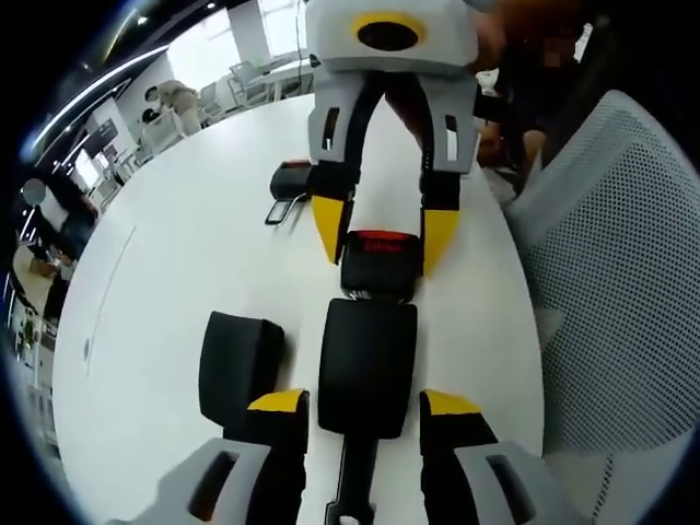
The distance from the surface at column 387, row 268 to the surface at column 455, row 368 is 3.2 inches.
The camera depth at the surface at column 363, row 244 is 6.2 inches.
Of the two, the surface at column 377, row 287 and the surface at column 358, row 386, the farther is the surface at column 377, row 287.
